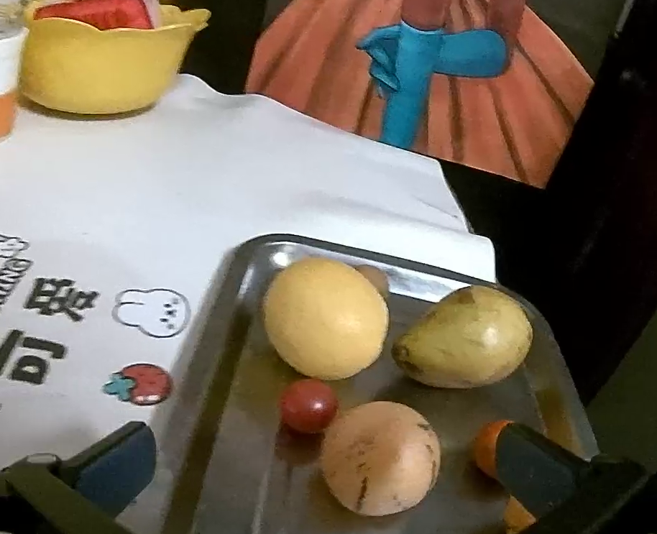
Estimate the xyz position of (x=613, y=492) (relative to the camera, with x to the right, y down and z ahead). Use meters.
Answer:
(0.049, 0.038, 0.076)

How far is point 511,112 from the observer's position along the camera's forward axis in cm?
89.7

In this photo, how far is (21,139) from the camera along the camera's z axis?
0.392 m

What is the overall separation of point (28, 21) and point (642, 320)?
3.136 ft

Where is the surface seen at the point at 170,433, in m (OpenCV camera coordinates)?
(-0.063, 0.065, 0.197)

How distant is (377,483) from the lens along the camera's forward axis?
0.600ft

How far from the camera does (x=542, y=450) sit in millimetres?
112

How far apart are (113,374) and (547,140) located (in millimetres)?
919

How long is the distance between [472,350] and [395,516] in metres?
0.089

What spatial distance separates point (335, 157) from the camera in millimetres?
534

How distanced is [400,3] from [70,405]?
0.788m

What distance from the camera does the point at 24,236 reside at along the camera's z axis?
286 mm

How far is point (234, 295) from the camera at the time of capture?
28.3 cm

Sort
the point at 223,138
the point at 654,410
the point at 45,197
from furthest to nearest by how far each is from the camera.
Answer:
1. the point at 654,410
2. the point at 223,138
3. the point at 45,197

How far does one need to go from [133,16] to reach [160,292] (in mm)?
282

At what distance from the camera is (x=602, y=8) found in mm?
789

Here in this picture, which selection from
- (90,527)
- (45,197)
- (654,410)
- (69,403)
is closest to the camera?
(90,527)

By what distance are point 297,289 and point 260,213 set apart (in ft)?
0.542

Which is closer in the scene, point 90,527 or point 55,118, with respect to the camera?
point 90,527

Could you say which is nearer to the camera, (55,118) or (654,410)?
(55,118)

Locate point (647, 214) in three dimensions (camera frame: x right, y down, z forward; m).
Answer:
(0.580, -0.103, 0.846)

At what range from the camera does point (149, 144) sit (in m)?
0.442

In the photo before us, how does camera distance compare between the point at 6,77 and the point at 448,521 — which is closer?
the point at 448,521
